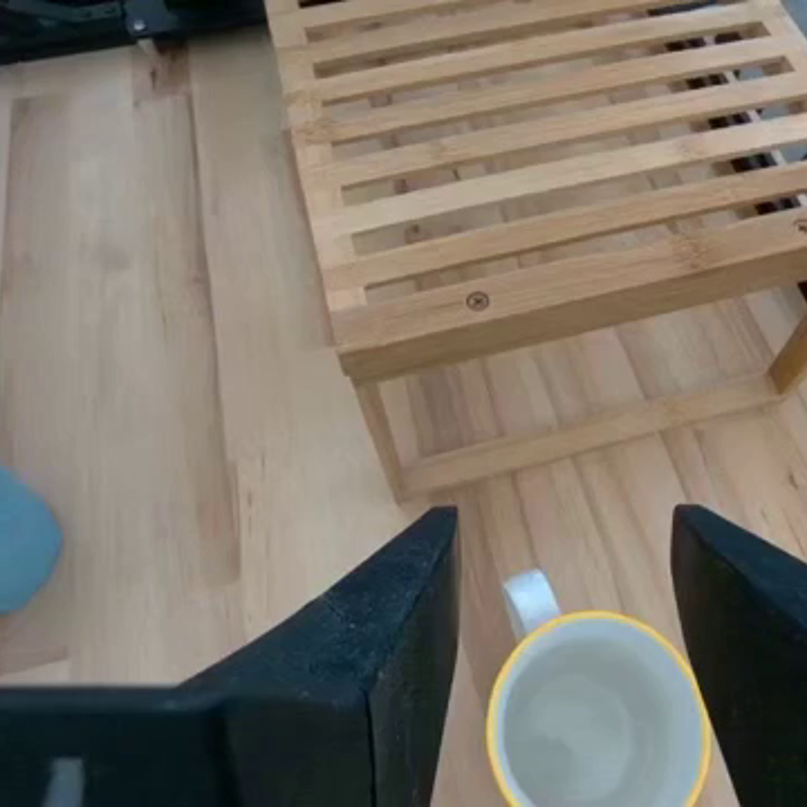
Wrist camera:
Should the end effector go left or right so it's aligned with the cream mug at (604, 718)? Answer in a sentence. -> In this image, the cream mug at (604, 718) sits on the gripper's right.
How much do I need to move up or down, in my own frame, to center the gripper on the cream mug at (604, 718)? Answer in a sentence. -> The gripper's vertical error to the cream mug at (604, 718), expressed in its own frame, is 171mm down.
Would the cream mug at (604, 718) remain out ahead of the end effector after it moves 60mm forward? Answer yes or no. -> yes
